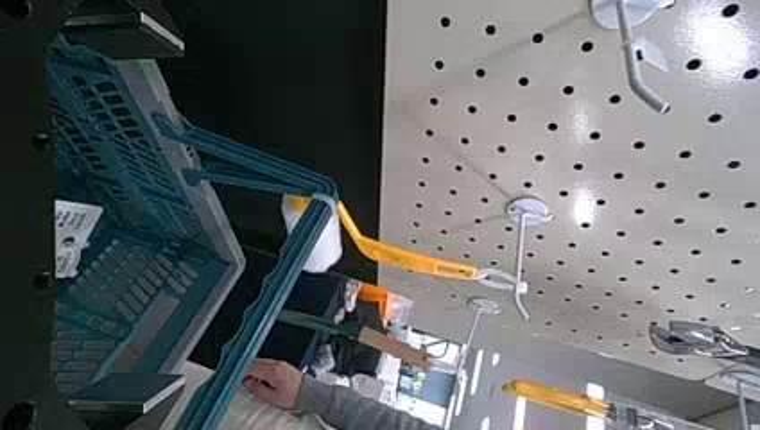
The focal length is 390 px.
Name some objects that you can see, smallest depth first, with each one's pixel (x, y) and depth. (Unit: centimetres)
1. orange plastic object: [393, 255], 30.5 cm
2. yellow handled brush: [526, 212], 33.7 cm
3. teal plastic basket: [228, 237], 34.3 cm
4. orange plastic object: [533, 391], 39.2 cm

